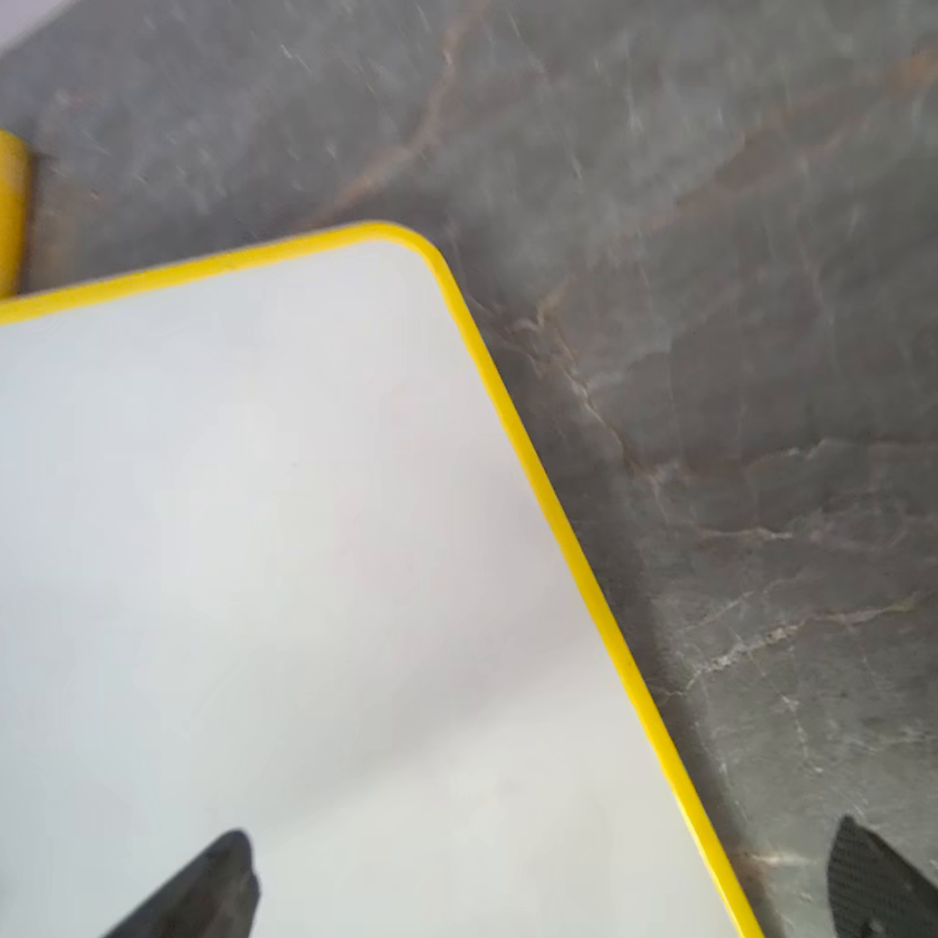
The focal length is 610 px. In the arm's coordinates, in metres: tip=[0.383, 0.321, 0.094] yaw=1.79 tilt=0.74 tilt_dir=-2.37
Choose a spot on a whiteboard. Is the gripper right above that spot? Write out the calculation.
Whiteboard: at (140, 608)
Spot straight below the gripper: (658, 775)
Gap right in the image ≈ -0.108 m
Gap up in the image ≈ 0.038 m
Image right, in the arm's axes = (cos(yaw), sin(yaw)) = (cos(1.79), sin(1.79)) = (-0.217, 0.976)
Image up, in the arm's axes = (-sin(yaw), cos(yaw)) = (-0.976, -0.217)
Move = gap right * image right + gap up * image up = -0.108 * (-0.217, 0.976) + 0.038 * (-0.976, -0.217) = (-0.014, -0.114) m
Target = tip + move = (0.383, 0.321) + (-0.014, -0.114) = (0.369, 0.207) m
Length of the move = sqrt((-0.014)^2 + (-0.114)^2) = 0.115 m
Lined up (within 0.02 m)? 0.115 >= 0.02, so no
